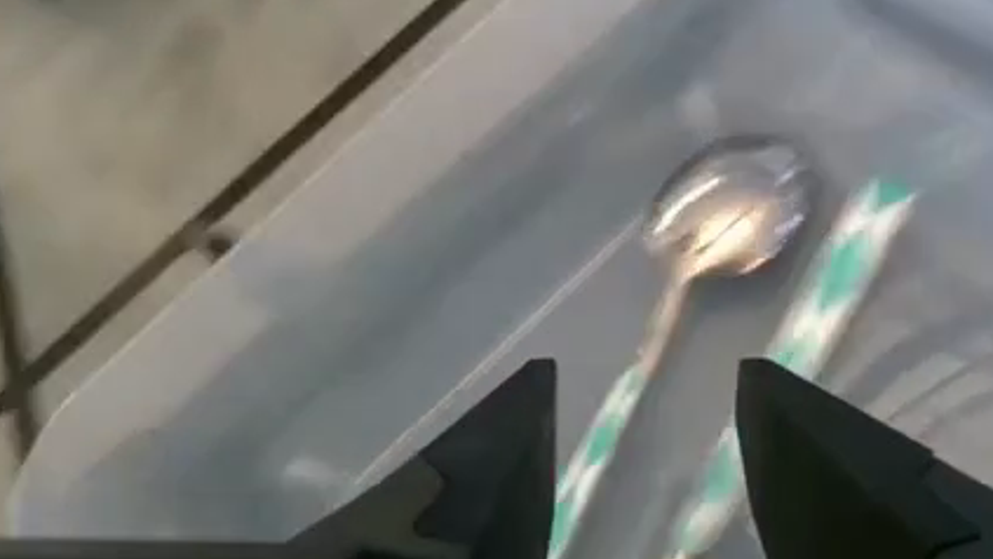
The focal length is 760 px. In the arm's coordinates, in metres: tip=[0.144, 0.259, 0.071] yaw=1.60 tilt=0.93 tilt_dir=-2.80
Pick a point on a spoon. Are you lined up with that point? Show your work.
Spoon: pixel (726, 214)
Going straight down, the gripper lands at: (746, 496)
Error right in the image ≈ 0.003 m
Error up in the image ≈ 0.072 m
Image right, in the arm's axes = (cos(yaw), sin(yaw)) = (cos(1.60), sin(1.60)) = (-0.029, 1.000)
Image up, in the arm's axes = (-sin(yaw), cos(yaw)) = (-1.000, -0.029)
Move = error right * image right + error up * image up = 0.003 * (-0.029, 1.000) + 0.072 * (-1.000, -0.029) = (-0.072, 0.001) m
Target = tip + move = (0.144, 0.259) + (-0.072, 0.001) = (0.072, 0.260) m
Distance to move = sqrt((-0.072)^2 + 0.001^2) = 0.072 m
Lined up (within 0.02 m)? 0.072 >= 0.02, so no
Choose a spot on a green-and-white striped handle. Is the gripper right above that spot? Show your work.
Green-and-white striped handle: pixel (874, 214)
Going straight down, the gripper lands at: (746, 496)
Error right in the image ≈ 0.039 m
Error up in the image ≈ 0.063 m
Image right, in the arm's axes = (cos(yaw), sin(yaw)) = (cos(1.60), sin(1.60)) = (-0.029, 1.000)
Image up, in the arm's axes = (-sin(yaw), cos(yaw)) = (-1.000, -0.029)
Move = error right * image right + error up * image up = 0.039 * (-0.029, 1.000) + 0.063 * (-1.000, -0.029) = (-0.064, 0.037) m
Target = tip + move = (0.144, 0.259) + (-0.064, 0.037) = (0.080, 0.296) m
Distance to move = sqrt((-0.064)^2 + 0.037^2) = 0.074 m
Lined up (within 0.02 m)? 0.074 >= 0.02, so no
